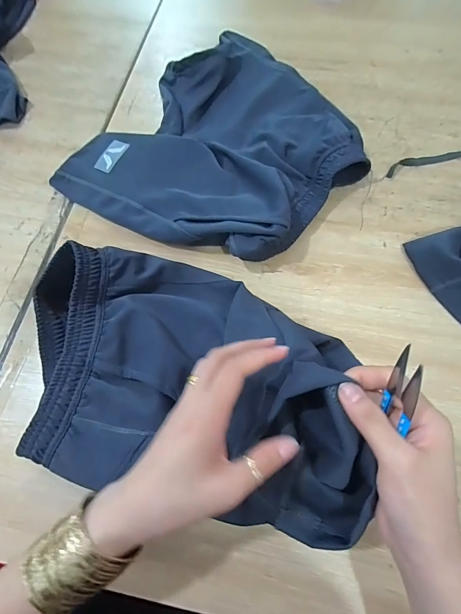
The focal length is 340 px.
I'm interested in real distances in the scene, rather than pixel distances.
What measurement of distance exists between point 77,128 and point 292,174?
34.4cm

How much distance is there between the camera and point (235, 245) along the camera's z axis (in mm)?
389

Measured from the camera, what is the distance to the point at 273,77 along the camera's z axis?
21.01 inches

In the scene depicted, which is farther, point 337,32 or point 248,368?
point 337,32

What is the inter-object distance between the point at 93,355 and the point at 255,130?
15.26 inches

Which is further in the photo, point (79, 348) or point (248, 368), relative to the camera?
point (79, 348)

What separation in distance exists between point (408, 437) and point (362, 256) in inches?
10.45

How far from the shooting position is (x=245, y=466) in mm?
219

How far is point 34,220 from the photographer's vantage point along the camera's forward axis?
466 mm

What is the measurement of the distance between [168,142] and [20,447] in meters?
0.421

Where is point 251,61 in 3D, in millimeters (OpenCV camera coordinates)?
(33, -399, 552)

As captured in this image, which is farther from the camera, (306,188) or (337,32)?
(337,32)

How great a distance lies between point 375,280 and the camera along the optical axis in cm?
41.6

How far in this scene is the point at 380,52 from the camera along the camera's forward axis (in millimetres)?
578

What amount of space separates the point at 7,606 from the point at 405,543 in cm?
26.0

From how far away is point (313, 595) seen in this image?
1.003 ft

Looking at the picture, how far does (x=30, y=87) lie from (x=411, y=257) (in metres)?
0.646

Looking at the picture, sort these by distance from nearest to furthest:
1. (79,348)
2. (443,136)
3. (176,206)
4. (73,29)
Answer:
(79,348) < (176,206) < (443,136) < (73,29)

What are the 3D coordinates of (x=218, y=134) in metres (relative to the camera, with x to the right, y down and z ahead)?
(-0.017, -0.252, 0.498)

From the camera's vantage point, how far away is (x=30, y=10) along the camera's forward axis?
63.3 cm

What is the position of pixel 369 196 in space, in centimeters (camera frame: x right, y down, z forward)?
(19.0, -15.1, 46.3)

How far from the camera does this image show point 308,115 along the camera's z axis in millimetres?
499

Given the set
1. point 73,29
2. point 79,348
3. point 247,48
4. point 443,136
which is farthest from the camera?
point 73,29
